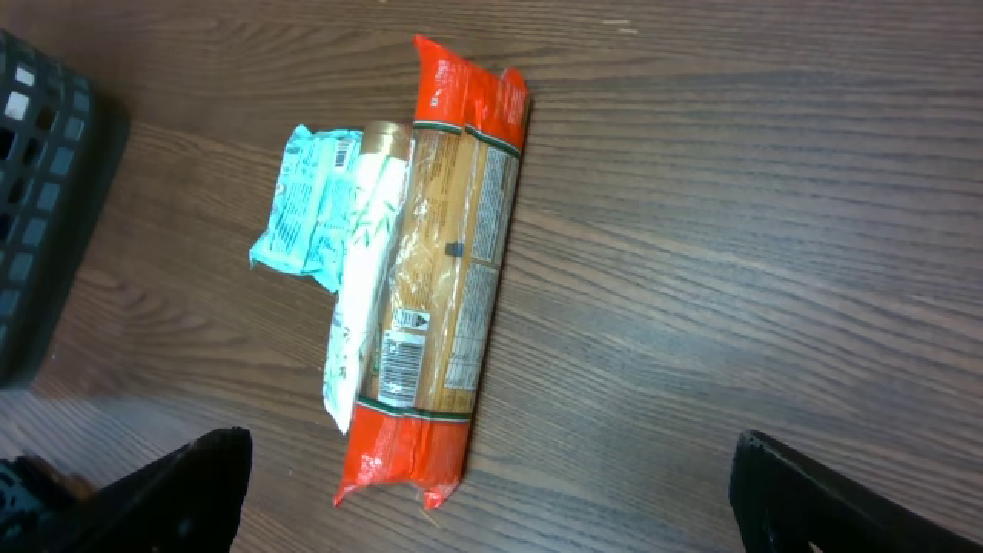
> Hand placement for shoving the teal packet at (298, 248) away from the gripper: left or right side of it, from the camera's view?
right
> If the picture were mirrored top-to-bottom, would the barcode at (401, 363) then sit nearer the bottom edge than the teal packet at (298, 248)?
no
